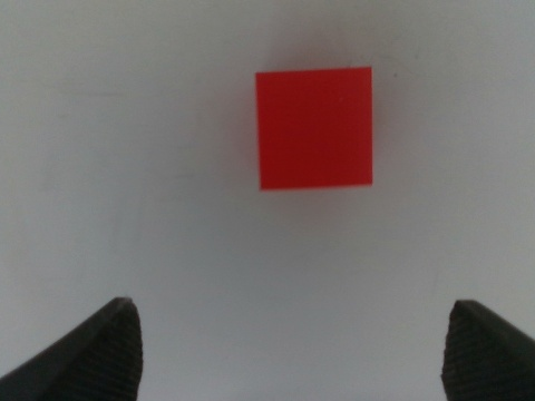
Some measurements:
open gripper how much for the red cube seen at (314, 128), in cm? Reply in plain English.
The physical width of the red cube seen at (314, 128) comes out to 4.9 cm.

For this image, determine the depth of the red cube seen at (314, 128). (in cm) Reply in plain English.
The camera sees the red cube seen at (314, 128) at a depth of 20.9 cm.

